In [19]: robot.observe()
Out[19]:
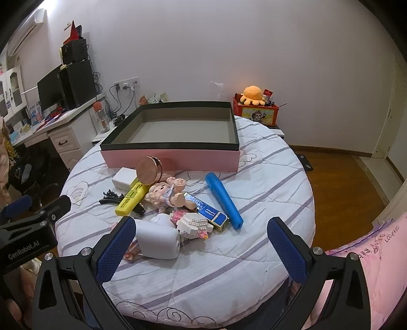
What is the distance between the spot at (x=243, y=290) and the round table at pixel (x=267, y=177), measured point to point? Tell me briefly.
Approximately 19.5 cm.
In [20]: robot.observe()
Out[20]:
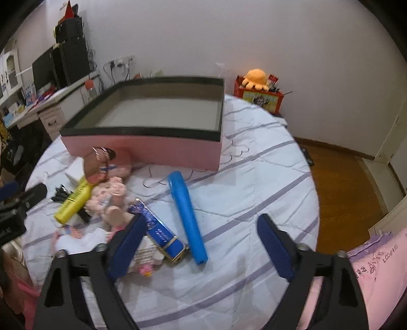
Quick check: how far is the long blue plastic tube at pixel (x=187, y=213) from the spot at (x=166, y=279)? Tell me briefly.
Roughly 6.7 cm in a straight line.
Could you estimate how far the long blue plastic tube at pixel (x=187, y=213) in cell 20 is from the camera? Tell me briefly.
14.3 cm or so.
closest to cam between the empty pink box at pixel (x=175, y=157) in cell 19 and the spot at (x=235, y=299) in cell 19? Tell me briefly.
It looks like the spot at (x=235, y=299) in cell 19 is nearer.
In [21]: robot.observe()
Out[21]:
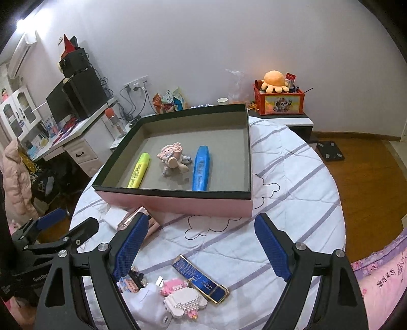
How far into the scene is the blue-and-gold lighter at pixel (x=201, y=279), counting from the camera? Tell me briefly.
The camera is 15.3 cm from the blue-and-gold lighter at pixel (x=201, y=279).
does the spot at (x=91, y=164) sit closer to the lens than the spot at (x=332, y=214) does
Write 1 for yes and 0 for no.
0
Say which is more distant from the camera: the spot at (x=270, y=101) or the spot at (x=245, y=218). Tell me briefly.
The farther one is the spot at (x=270, y=101).
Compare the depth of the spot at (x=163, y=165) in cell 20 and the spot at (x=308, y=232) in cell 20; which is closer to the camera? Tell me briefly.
The nearer one is the spot at (x=308, y=232) in cell 20.
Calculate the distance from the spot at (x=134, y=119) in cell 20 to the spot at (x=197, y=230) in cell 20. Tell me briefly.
Just about 25.8 cm.
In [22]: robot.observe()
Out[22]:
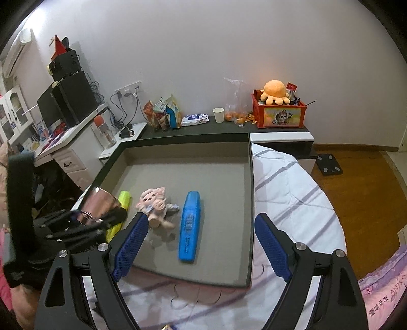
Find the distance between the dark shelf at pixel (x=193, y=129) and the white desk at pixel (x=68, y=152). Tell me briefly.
87.5 cm or so.
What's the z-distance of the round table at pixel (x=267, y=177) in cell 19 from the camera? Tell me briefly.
I'd estimate 26.8 cm.
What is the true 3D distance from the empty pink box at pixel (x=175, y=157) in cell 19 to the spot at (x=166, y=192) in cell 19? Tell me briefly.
They're about 8.6 cm apart.
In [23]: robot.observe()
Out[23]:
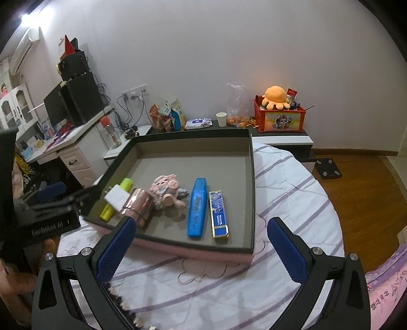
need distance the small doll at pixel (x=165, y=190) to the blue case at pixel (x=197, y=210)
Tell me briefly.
The distance is about 5.6 cm.
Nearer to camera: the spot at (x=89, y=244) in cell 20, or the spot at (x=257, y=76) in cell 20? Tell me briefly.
The spot at (x=89, y=244) in cell 20 is nearer.
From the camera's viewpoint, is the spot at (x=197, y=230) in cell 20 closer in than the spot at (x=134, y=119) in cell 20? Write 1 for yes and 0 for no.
1
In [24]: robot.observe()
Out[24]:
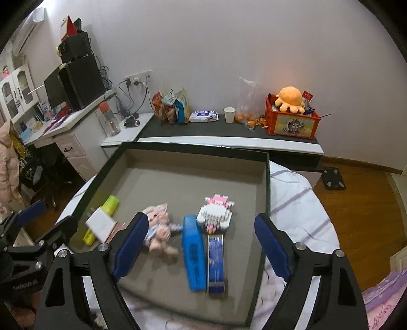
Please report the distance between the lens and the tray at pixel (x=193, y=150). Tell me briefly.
It's 26.2 cm away.
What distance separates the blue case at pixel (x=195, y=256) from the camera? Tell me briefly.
Roughly 17.6 cm from the viewpoint.
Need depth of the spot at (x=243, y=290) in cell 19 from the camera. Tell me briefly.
13.9 cm from the camera.
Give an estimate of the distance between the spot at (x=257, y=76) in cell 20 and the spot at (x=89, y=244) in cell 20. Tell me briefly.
The distance is about 111.1 cm.
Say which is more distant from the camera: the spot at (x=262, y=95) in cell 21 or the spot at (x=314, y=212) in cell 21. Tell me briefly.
I think the spot at (x=262, y=95) in cell 21.
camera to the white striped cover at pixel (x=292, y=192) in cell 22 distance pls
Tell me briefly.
It's roughly 22.1 cm from the lens.
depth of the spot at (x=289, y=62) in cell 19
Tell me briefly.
I'd say 89.7 cm.
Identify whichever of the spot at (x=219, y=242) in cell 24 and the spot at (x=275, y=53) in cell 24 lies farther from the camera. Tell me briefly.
The spot at (x=275, y=53) in cell 24 is further away.
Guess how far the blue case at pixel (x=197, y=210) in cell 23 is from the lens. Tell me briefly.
Roughly 23.0 cm from the viewpoint.
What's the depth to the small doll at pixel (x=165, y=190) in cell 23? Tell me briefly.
Approximately 22.9 cm.
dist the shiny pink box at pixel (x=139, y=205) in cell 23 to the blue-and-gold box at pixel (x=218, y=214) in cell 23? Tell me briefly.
Somewhere around 12.2 cm.
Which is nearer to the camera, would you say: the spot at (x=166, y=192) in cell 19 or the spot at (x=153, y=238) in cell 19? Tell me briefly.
Closer: the spot at (x=153, y=238) in cell 19
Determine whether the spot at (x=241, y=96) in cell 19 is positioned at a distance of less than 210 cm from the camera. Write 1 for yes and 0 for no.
1
